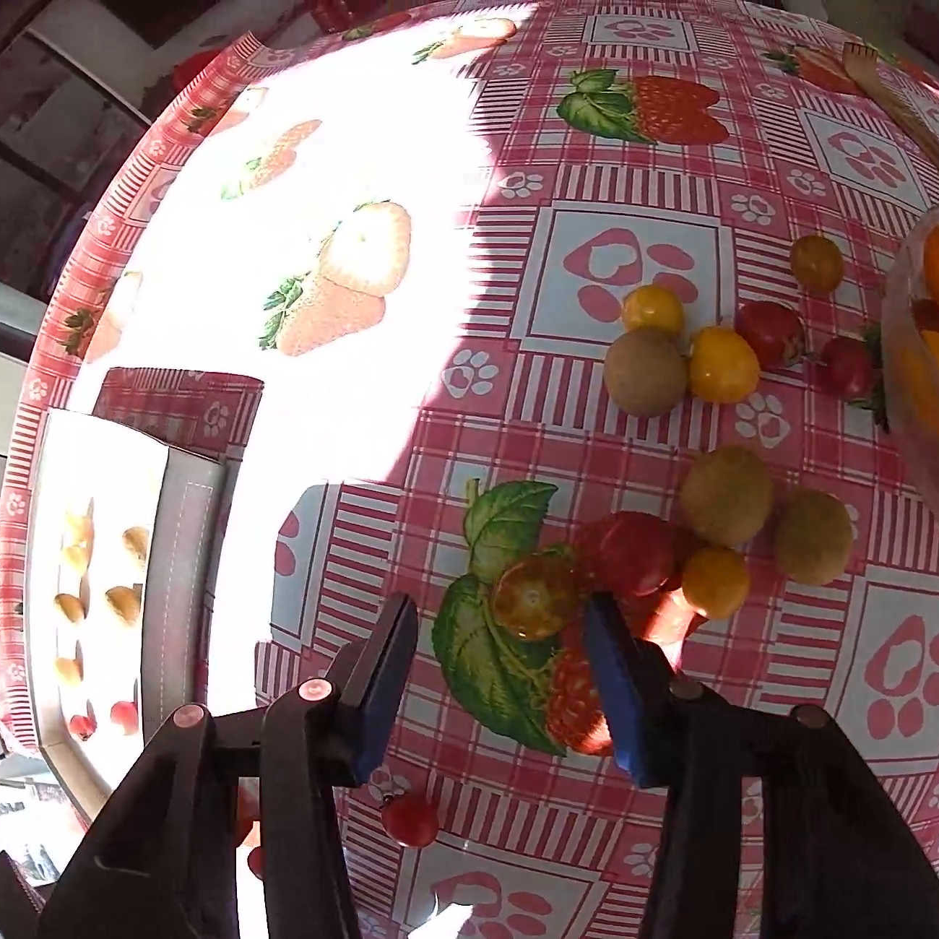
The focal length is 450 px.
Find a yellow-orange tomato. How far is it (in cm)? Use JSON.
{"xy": [535, 596], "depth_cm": 11.1}
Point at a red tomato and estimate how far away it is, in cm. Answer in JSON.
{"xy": [636, 553], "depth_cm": 10.9}
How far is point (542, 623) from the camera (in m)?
0.11
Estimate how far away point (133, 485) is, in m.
0.19
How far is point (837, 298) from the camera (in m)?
0.12
